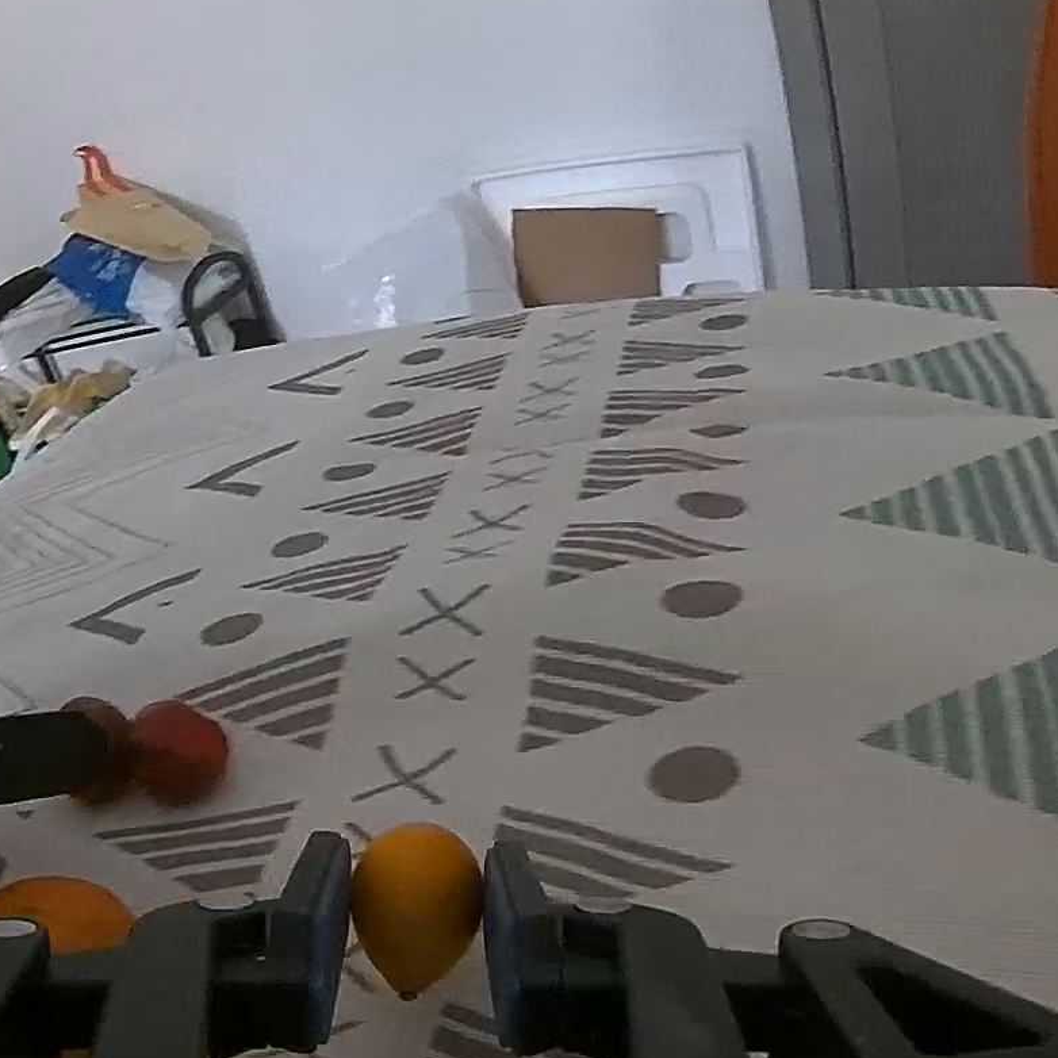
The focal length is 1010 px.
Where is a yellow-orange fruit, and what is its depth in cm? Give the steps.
Location: (416, 901)
Edges: (416, 824), (416, 996)
Span in the image = 996 - 824 = 172 px
Physical span ~ 2.2 cm
Depth = focal length * physical span / span in the image = 1010 * 2.2 / 172 = 12.9 cm
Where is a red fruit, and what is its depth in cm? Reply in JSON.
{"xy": [179, 752], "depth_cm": 22.5}
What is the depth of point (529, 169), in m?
1.530
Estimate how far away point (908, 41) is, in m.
1.175
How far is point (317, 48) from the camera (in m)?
1.507
